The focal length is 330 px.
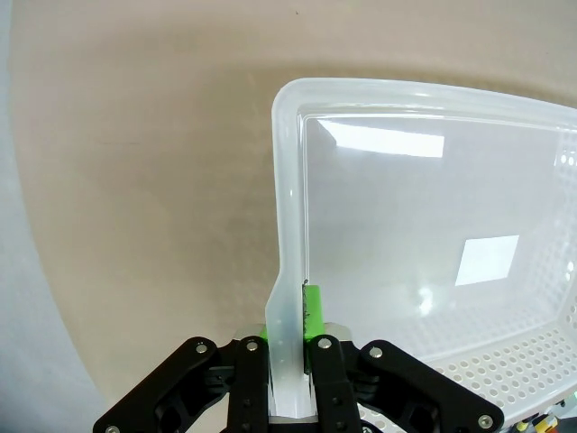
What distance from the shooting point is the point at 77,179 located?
0.520ft

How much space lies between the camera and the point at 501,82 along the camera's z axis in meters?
0.149

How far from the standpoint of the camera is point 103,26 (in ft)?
0.418

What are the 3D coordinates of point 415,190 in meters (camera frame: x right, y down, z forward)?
(0.071, -0.017, 0.172)

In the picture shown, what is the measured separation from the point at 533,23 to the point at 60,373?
0.453m

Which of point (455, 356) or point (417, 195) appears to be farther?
point (455, 356)

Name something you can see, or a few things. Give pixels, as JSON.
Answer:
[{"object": "basket wall", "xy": [288, 180]}]

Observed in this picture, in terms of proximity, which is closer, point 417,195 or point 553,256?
point 417,195

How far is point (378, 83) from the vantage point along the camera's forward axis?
0.131 meters

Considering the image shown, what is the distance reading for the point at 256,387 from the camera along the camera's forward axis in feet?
0.285

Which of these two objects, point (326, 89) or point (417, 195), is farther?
point (417, 195)

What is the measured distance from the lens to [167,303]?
193 millimetres

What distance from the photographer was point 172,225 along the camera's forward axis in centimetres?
17.3

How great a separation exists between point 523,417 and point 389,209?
0.197 meters

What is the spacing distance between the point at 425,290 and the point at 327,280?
0.225 feet

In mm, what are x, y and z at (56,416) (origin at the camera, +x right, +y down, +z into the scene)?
(-267, 224, 257)

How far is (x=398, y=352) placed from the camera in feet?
0.326
